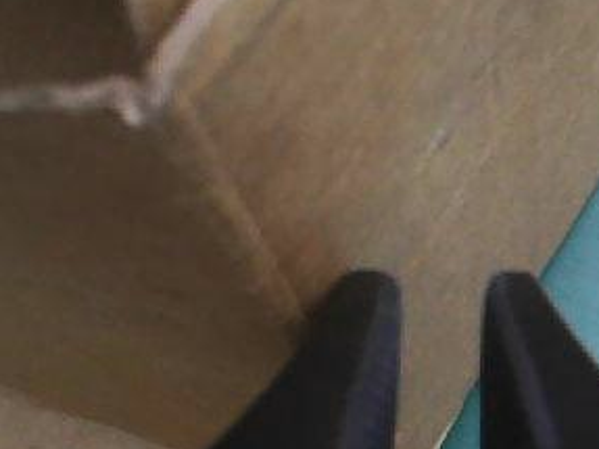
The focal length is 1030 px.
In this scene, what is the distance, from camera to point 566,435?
0.09 m

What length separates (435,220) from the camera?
14.5 cm

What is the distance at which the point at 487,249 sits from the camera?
182mm

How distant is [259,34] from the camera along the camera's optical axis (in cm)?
8.2

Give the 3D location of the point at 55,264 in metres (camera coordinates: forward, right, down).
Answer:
(0.130, -0.029, 0.004)

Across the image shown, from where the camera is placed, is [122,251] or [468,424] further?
[468,424]

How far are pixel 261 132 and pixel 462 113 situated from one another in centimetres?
4.8

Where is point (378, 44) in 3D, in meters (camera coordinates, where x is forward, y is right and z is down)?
(0.100, 0.008, -0.017)

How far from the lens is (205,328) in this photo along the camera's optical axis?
128 millimetres

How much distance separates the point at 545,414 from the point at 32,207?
56 millimetres

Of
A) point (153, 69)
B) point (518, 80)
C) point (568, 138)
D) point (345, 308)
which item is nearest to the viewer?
point (153, 69)

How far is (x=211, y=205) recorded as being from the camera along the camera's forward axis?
3.61 inches

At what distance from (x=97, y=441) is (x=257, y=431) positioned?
17.9 cm

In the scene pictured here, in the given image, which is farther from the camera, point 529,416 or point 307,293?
point 307,293

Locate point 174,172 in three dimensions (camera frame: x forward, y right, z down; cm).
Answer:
(8.7, -1.0, -0.4)

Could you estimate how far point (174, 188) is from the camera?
0.294 ft

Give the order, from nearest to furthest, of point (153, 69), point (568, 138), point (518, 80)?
1. point (153, 69)
2. point (518, 80)
3. point (568, 138)

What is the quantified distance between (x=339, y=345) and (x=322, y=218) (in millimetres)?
15

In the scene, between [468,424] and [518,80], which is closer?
[518,80]

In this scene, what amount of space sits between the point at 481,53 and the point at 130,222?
0.160 feet

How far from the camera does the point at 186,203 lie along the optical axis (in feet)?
0.30

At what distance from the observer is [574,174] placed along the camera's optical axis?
8.66 inches
